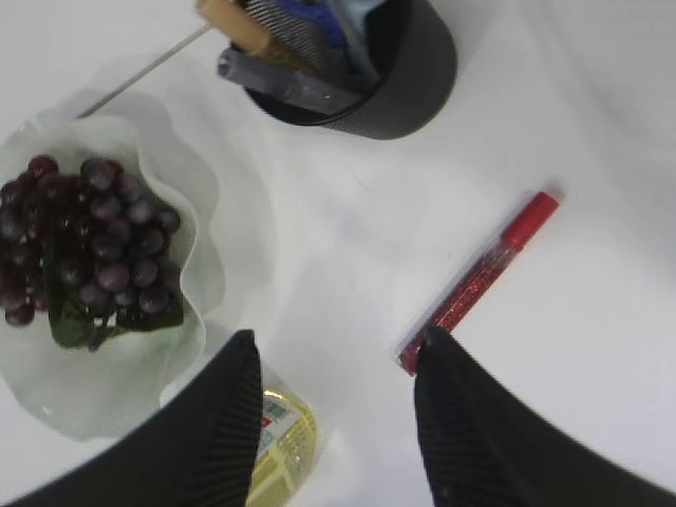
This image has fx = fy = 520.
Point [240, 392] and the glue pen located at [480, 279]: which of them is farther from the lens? glue pen located at [480, 279]
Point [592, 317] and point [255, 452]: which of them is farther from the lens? point [592, 317]
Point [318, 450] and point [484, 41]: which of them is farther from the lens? point [318, 450]
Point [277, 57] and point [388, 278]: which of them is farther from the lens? point [388, 278]
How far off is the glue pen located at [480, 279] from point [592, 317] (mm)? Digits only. 59
